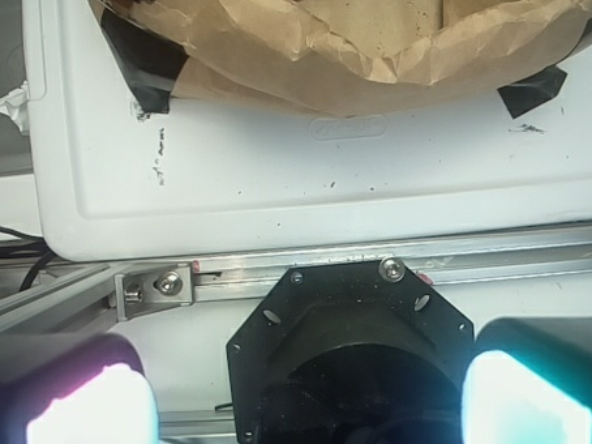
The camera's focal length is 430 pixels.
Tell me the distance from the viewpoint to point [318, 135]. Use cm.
29 centimeters

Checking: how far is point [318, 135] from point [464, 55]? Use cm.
14 centimeters

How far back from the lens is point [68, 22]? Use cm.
29 centimeters

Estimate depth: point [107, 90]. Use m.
0.29 meters

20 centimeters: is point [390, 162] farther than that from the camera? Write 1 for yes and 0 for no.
1

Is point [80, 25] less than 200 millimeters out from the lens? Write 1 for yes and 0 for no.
0

